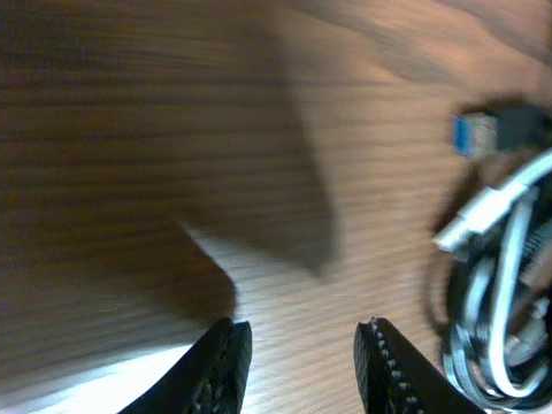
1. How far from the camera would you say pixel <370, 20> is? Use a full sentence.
Pixel <370, 20> sits 3.7 in from the camera.
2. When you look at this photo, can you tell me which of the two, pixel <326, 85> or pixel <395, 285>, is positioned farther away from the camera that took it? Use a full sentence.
Out of pixel <326, 85> and pixel <395, 285>, the one further from the camera is pixel <395, 285>.
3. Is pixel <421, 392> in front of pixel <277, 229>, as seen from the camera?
Yes.
